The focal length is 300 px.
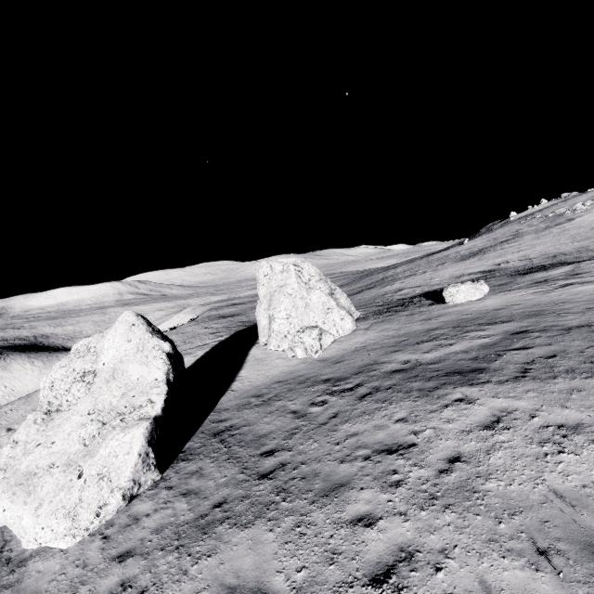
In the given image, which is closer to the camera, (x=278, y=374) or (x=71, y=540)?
(x=71, y=540)

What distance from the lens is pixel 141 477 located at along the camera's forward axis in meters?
9.30

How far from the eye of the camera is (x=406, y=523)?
18.0 ft

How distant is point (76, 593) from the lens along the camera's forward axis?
6.49 m

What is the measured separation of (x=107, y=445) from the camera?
9.42m

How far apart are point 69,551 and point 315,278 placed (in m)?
15.6

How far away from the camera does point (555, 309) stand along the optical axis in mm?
13516

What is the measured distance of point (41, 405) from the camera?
11.6m

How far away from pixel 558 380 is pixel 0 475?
1652 cm

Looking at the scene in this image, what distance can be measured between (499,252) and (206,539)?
39769mm

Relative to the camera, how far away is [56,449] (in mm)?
9680

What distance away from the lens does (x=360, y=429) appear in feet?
28.5

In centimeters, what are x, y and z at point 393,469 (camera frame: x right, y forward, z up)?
(219, 678, -393)

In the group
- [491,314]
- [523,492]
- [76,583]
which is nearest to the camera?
[523,492]

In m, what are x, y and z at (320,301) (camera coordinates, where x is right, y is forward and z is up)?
(1.49, 18.64, -0.26)

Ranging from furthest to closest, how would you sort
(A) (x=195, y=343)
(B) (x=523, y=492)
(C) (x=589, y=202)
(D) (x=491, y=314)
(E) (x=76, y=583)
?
(C) (x=589, y=202) → (A) (x=195, y=343) → (D) (x=491, y=314) → (E) (x=76, y=583) → (B) (x=523, y=492)

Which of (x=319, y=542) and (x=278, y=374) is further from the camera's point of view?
(x=278, y=374)

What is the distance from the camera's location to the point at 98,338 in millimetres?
12898

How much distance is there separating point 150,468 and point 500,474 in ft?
31.9

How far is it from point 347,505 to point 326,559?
3.64 ft

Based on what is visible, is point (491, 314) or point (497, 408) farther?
point (491, 314)

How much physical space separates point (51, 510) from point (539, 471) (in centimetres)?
1204

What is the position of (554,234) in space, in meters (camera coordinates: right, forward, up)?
(31.41, 36.22, 7.64)
